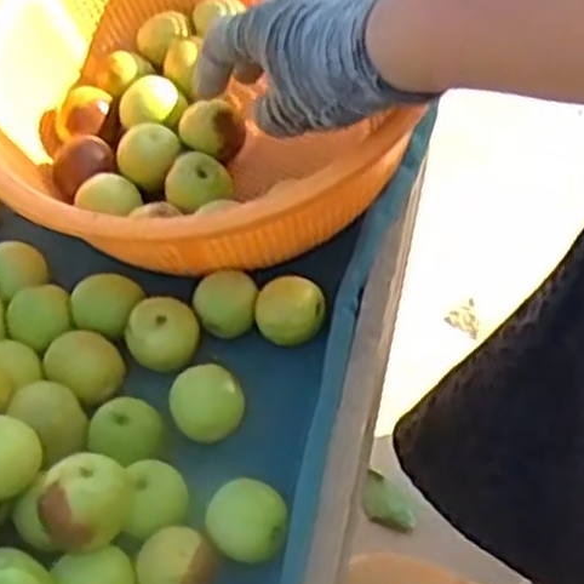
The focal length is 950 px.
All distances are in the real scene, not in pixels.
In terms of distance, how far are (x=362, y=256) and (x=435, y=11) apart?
148 millimetres

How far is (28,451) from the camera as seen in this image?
1.351 ft

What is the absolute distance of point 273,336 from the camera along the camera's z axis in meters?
0.481

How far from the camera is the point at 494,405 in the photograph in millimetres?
535

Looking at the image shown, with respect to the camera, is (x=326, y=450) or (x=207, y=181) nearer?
(x=326, y=450)

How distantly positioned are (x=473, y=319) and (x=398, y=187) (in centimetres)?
47.3

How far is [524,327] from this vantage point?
49.8cm

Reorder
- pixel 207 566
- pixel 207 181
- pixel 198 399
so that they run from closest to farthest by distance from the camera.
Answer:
1. pixel 207 566
2. pixel 198 399
3. pixel 207 181

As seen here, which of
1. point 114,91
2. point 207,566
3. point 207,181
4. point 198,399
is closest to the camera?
point 207,566

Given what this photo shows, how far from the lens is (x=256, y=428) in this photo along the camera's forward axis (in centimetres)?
44.7

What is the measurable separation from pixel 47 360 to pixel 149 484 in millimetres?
88

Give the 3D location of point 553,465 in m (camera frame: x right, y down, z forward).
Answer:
(0.145, 0.096, 0.523)

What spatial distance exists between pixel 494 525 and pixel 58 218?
32.0 centimetres

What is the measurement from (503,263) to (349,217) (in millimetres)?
489

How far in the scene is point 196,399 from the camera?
446 millimetres

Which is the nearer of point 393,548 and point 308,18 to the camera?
point 308,18

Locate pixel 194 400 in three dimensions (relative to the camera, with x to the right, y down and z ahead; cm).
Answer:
(-4.6, 5.1, 44.6)

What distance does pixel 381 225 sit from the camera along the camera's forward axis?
0.498m

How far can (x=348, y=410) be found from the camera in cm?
44.4

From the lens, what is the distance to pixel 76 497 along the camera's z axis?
14.97 inches

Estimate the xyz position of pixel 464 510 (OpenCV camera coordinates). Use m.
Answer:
(0.107, 0.136, 0.587)

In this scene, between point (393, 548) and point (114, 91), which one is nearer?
point (114, 91)

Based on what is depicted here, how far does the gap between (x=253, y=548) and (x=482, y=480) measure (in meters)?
0.212
